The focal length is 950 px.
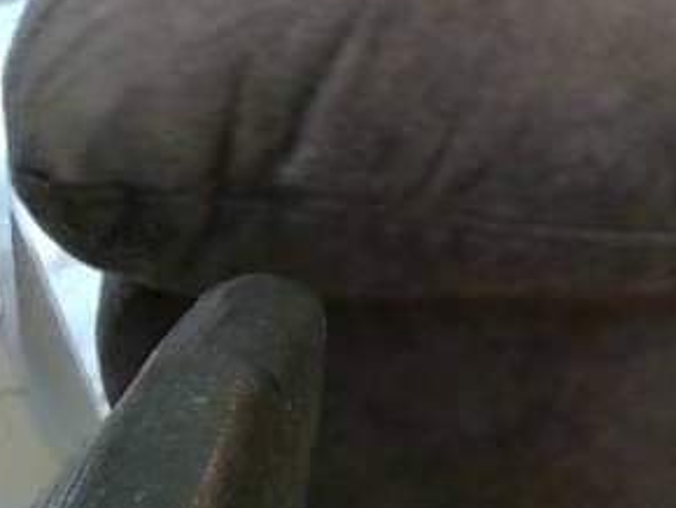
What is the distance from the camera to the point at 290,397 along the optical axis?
82 mm

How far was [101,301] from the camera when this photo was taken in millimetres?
309

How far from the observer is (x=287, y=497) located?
0.269ft

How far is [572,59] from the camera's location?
24.5cm

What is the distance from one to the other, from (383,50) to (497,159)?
4.0 cm

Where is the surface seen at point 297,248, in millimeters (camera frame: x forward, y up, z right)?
(252, 2, -10)

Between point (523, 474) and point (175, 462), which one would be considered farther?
point (523, 474)

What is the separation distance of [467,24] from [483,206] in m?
0.05

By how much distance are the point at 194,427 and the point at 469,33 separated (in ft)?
0.63

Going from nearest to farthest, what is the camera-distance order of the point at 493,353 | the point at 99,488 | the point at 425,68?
the point at 99,488, the point at 425,68, the point at 493,353

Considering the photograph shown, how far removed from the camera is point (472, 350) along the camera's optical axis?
11.96 inches

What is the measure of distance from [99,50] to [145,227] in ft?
0.15

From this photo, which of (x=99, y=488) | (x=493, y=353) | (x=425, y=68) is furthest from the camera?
(x=493, y=353)

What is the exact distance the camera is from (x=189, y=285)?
266 millimetres

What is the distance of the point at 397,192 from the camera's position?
24.3cm

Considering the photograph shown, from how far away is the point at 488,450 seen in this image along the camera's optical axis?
0.33 meters

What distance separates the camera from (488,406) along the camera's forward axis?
0.32m

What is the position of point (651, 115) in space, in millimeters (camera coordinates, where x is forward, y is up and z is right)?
(248, 38, 85)

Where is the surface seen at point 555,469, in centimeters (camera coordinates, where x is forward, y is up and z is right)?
(33.9, -7.9, 8.0)

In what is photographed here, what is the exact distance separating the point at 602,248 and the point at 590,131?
0.110 feet

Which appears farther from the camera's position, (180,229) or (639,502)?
(639,502)

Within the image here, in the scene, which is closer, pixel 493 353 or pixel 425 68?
pixel 425 68

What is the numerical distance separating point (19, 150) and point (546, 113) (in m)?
0.14
